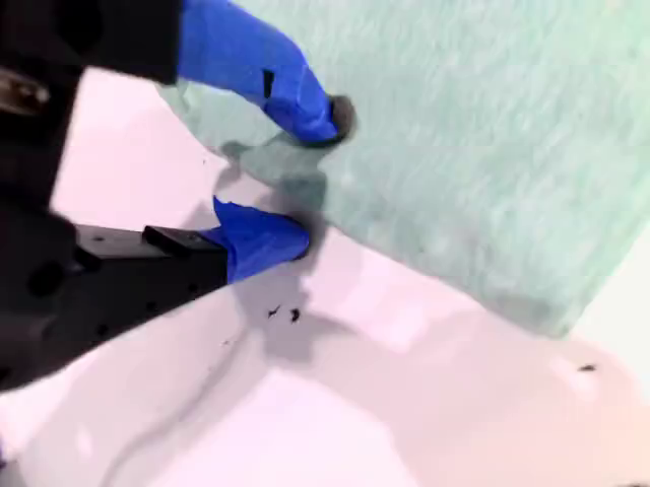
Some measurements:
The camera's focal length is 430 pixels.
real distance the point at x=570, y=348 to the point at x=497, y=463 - 37 millimetres
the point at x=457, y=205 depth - 120 millimetres
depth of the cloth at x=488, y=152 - 119 millimetres
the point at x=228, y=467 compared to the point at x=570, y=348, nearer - the point at x=570, y=348
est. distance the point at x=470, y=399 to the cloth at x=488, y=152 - 73 millimetres
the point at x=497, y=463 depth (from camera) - 114 millimetres
